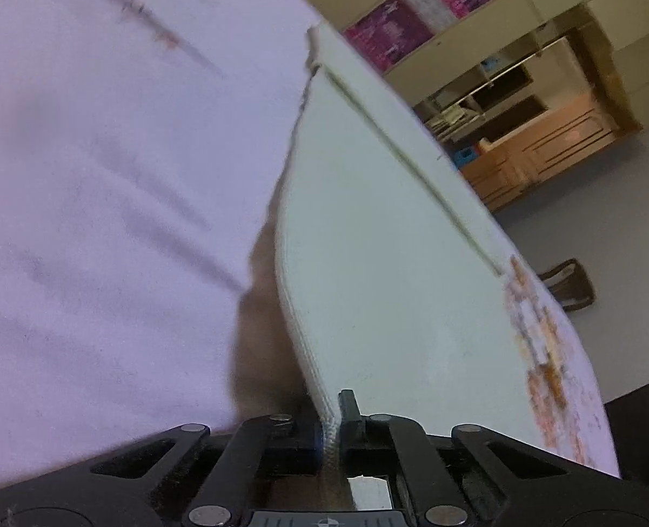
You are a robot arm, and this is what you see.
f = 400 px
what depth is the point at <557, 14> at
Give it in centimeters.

It's roughly 201.9 centimeters from the lens.

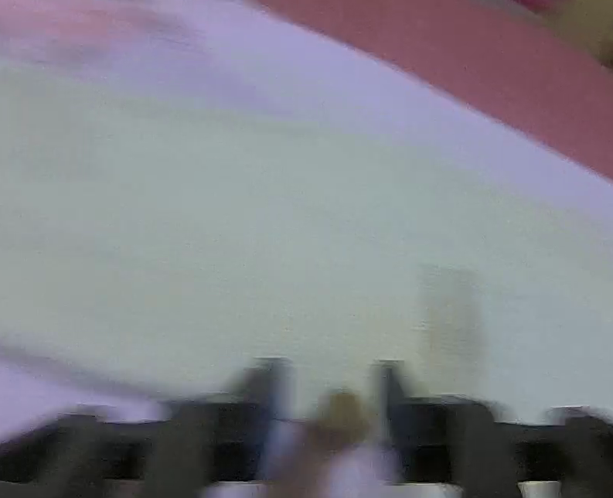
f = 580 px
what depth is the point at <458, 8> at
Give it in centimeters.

It's roughly 151.1 centimeters from the lens.

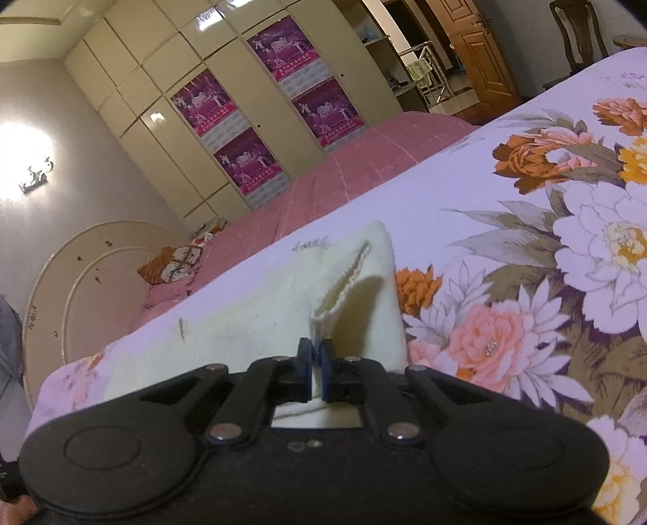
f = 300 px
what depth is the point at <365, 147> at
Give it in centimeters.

It's roughly 139.4 centimeters from the lens.

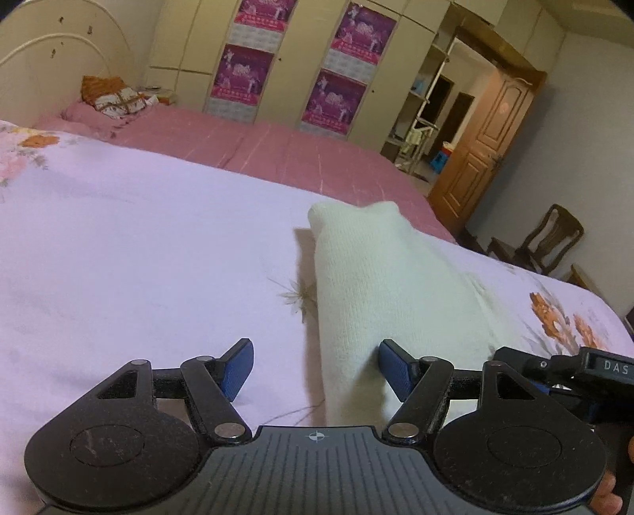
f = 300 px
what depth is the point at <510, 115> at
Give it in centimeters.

It's roughly 205.3 centimeters from the lens.

